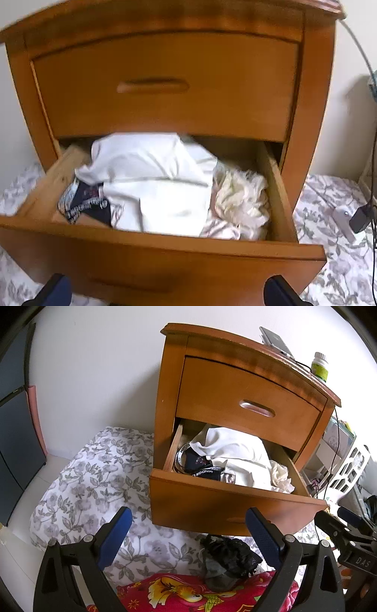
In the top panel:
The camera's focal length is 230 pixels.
Work out whether point (182,150) or point (316,215) is the more distant one. Tell me briefly.

Of point (182,150) and point (316,215), the more remote from the camera is point (316,215).

What's the as-the-crow-flies distance from point (19,154) to the nightstand near (169,67)? Tell me briefly.

Between point (19,154) and the nightstand near (169,67), the distance is 949 mm.

In terms of distance from the camera, does point (19,154) exceed point (354,131)?

Yes

